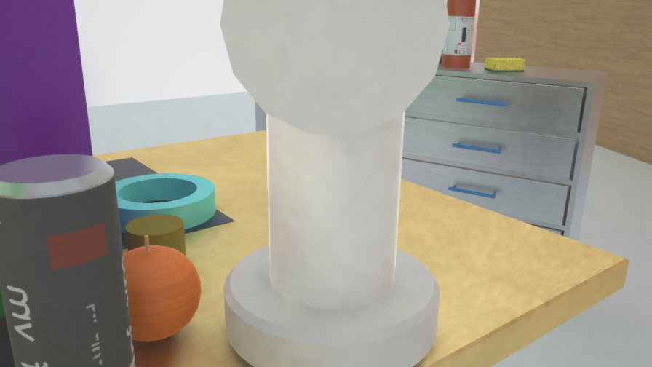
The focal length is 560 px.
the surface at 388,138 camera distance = 30.5 centimetres.
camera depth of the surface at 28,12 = 31.7 centimetres.
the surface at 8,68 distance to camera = 32.0 centimetres.
